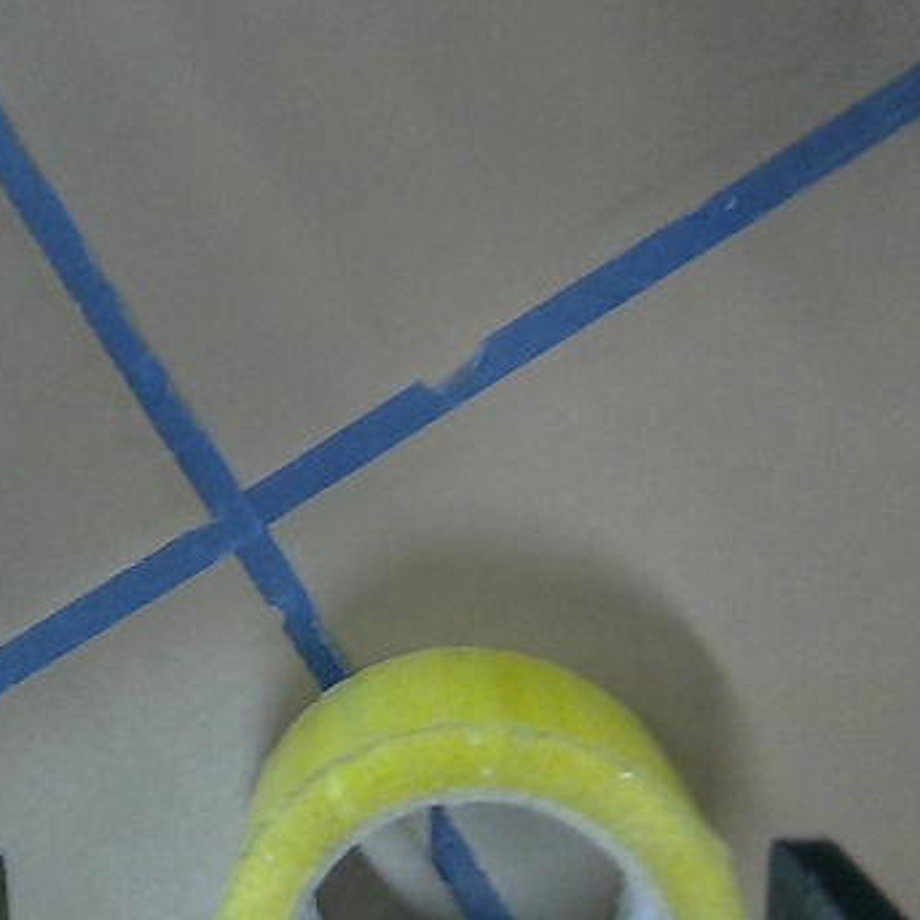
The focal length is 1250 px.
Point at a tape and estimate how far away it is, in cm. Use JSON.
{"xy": [433, 728], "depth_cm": 25.7}
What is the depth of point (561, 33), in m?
0.28
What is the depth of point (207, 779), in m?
0.31
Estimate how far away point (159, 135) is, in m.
0.29
